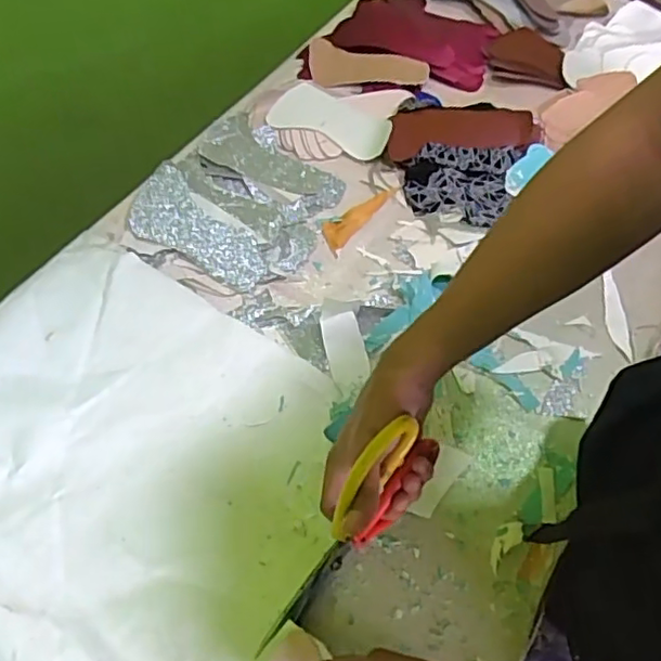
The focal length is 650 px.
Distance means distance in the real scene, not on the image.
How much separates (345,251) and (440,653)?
423 millimetres

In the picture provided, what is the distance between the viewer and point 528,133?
32.67 inches

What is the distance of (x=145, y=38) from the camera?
4.135 feet

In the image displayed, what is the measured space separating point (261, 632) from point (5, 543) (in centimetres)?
22.6

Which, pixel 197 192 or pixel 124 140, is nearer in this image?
pixel 197 192

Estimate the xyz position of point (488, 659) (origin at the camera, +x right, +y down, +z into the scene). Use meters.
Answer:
(0.129, 0.268, 0.532)

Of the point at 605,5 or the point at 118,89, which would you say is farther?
the point at 118,89

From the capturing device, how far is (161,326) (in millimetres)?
673

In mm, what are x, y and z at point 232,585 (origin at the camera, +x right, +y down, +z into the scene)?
(-80, 209, 533)

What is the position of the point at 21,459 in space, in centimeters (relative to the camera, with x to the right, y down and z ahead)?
(-28.1, 11.8, 59.2)

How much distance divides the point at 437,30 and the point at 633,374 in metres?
0.628

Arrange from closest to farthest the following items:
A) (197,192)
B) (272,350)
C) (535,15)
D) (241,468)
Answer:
(241,468) < (272,350) < (197,192) < (535,15)

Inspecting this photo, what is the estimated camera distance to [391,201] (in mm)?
788

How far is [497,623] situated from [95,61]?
1204 mm

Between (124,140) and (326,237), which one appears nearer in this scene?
(326,237)

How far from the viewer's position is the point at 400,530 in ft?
1.905

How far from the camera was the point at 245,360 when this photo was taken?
2.177ft

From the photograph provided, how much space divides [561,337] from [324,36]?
0.543 metres

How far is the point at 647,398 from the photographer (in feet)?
1.600

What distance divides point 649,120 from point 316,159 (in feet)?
1.645

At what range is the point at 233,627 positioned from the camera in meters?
0.506

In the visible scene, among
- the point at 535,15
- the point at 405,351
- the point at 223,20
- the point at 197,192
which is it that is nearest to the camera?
the point at 405,351

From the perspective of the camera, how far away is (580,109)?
2.796 feet
